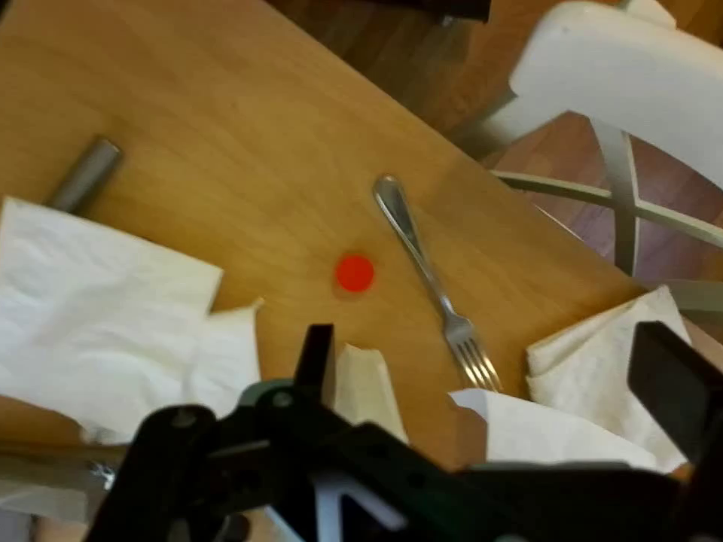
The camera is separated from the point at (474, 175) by 47 centimeters.
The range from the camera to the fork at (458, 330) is 49 centimeters.
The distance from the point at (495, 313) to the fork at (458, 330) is 4 centimeters.
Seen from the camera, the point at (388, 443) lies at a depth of 9 centimeters.
